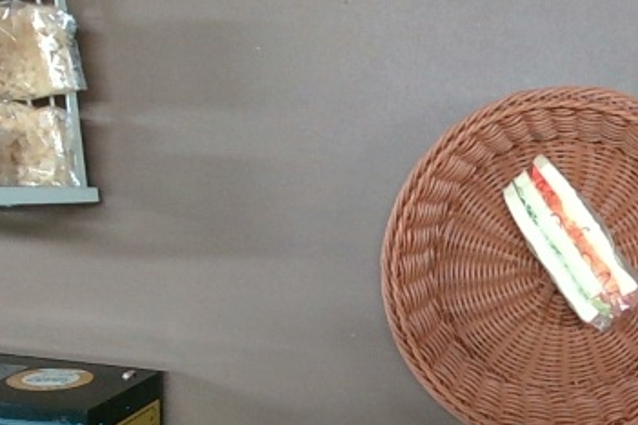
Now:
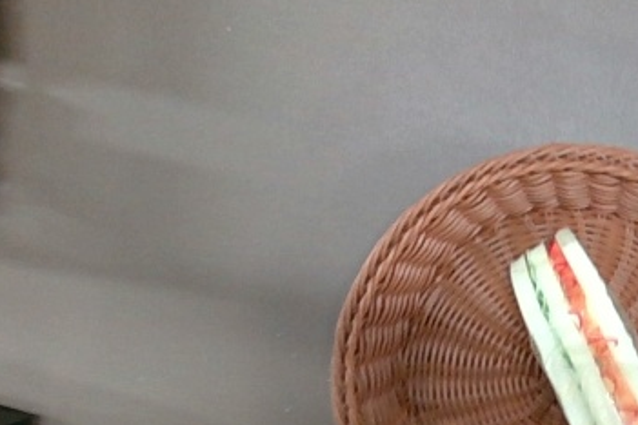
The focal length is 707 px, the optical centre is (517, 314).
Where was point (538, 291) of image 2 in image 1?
[527, 205]
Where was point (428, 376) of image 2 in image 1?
[455, 289]
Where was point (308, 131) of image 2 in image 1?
[332, 116]
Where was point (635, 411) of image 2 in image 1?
[608, 273]
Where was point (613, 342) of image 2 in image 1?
[586, 229]
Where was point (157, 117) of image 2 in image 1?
[216, 125]
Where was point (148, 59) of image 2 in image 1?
[201, 81]
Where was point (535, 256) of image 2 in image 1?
[520, 181]
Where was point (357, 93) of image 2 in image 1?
[364, 80]
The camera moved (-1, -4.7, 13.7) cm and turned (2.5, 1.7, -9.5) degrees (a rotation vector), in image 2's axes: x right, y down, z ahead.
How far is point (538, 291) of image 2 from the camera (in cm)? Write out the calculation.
In image 1: (527, 205)
Lens distortion: small
Corrected for the turn = (527, 205) rotated by (-2.5, -1.7, 9.5) degrees = (521, 238)
Shift in y = 238 - 291 = -53 px
Pixels from centre = 238 - 314 = -76 px
Depth = (focal length · move down - pixels from centre · move ahead) / shift = (707 · (-4.7) - (-76) · 13.7) / (-53) = (-3322.9 - (-1041.2)) / (-53) = -2281.7 / (-53) = 43.1 cm
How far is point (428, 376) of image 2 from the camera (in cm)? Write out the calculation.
In image 1: (455, 289)
Lens distortion: small
Corrected for the turn = (455, 289) rotated by (-2.5, -1.7, 9.5) degrees = (436, 308)
Shift in y = 308 - 376 = -68 px
Pixels from centre = 308 - 314 = -6 px
Depth = (focal length · move down - pixels from centre · move ahead) / shift = (707 · (-4.7) - (-6) · 13.7) / (-68) = (-3322.9 - (-82.2)) / (-68) = -3240.7 / (-68) = 47.7 cm
